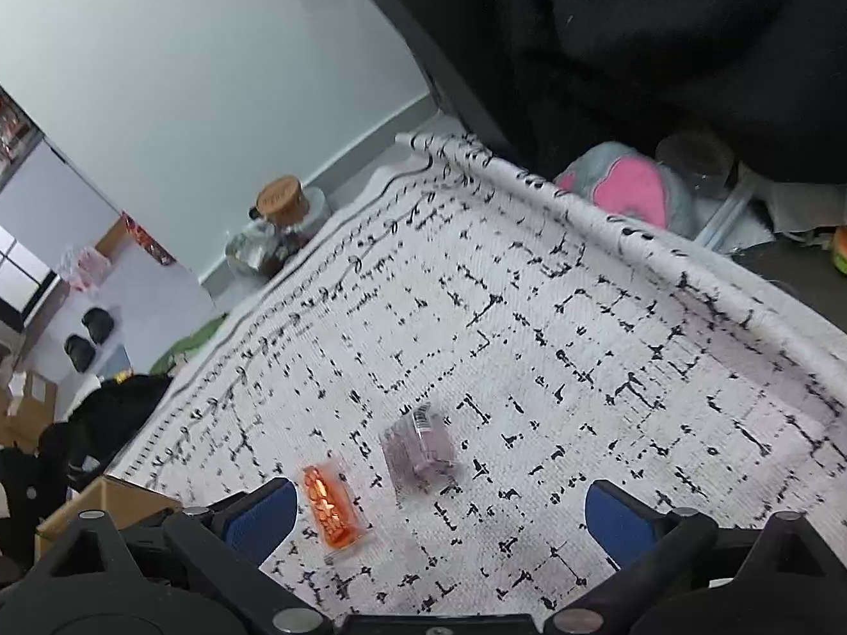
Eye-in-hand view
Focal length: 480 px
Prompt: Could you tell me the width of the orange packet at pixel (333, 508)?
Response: roughly 2.6 centimeters

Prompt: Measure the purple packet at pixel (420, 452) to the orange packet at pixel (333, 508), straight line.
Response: roughly 6.9 centimeters

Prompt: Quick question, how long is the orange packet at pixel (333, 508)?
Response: roughly 5.9 centimeters

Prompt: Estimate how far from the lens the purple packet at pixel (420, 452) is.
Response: roughly 27.0 centimeters

